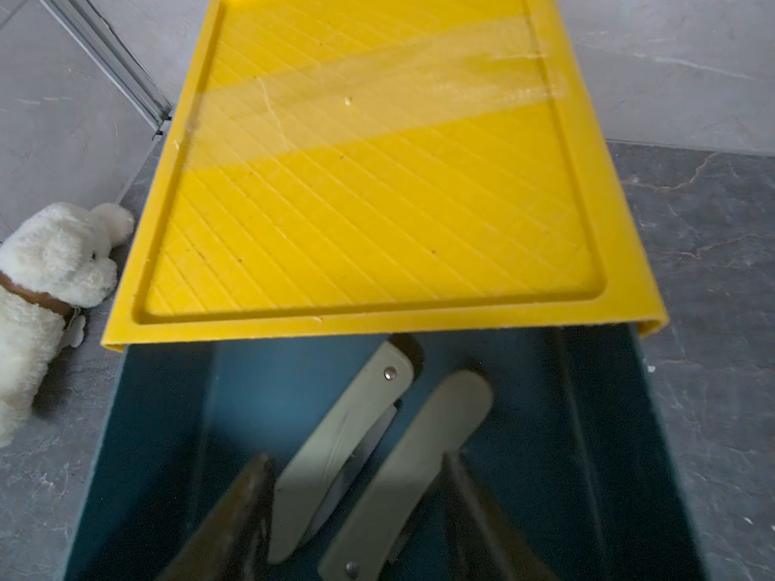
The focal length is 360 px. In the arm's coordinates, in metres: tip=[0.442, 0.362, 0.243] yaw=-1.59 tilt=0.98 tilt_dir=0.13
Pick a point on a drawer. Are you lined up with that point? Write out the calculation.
Drawer: at (615, 440)
Spot straight below the gripper: (394, 470)
Offset right in the image ≈ 0.077 m
Offset up in the image ≈ 0.008 m
Image right, in the arm's axes = (cos(yaw), sin(yaw)) = (cos(-1.59), sin(-1.59)) = (-0.019, -1.000)
Image up, in the arm's axes = (-sin(yaw), cos(yaw)) = (1.000, -0.019)
Move = offset right · image right + offset up · image up = 0.077 · (-0.019, -1.000) + 0.008 · (1.000, -0.019) = (0.007, -0.077) m
New position = tip + move = (0.442, 0.362) + (0.007, -0.077) = (0.449, 0.285) m
Distance to move = √(0.007² + (-0.077)²) = 0.077 m
Lined up (within 0.02 m)? 0.077 ≥ 0.02, so no
